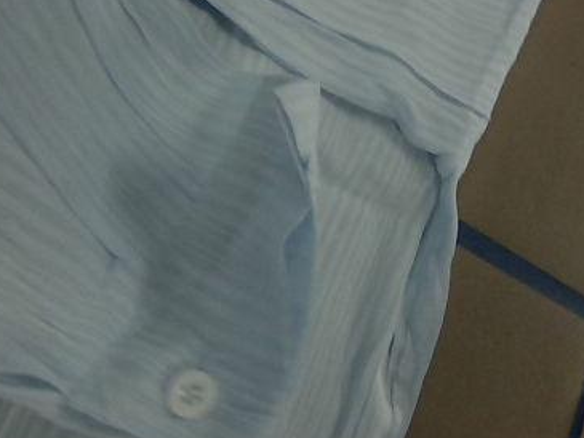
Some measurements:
Determine whether the button is narrower than 3 centimeters. Write 1 for yes and 0 for no. 1
Depth of the button from the viewer in cm? 23.8 centimeters.
